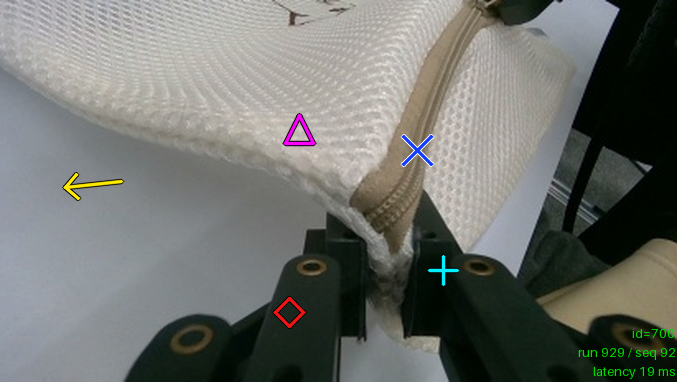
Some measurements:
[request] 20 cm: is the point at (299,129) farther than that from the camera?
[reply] No.
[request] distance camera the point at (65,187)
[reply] 12.0 cm.
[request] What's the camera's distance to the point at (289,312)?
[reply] 5.8 cm.
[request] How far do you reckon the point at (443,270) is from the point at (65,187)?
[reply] 12.4 cm.
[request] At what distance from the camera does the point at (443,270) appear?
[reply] 7.4 cm.
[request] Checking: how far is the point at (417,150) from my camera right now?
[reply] 9.0 cm.
